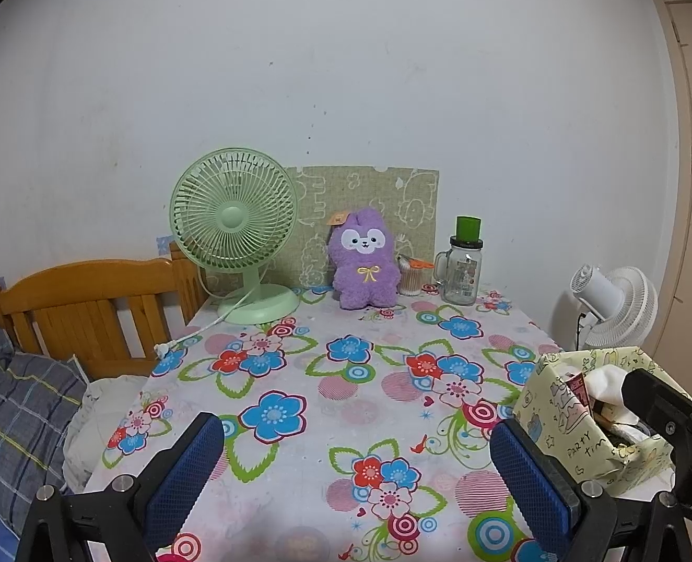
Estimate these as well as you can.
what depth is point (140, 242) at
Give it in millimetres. 691 mm
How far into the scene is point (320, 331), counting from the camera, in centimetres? 56.6 cm
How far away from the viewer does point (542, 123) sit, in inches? 26.7 in
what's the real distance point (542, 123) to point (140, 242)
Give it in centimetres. 108.7 cm
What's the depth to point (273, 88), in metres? 0.619 m
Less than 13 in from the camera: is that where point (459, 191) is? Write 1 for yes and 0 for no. 0
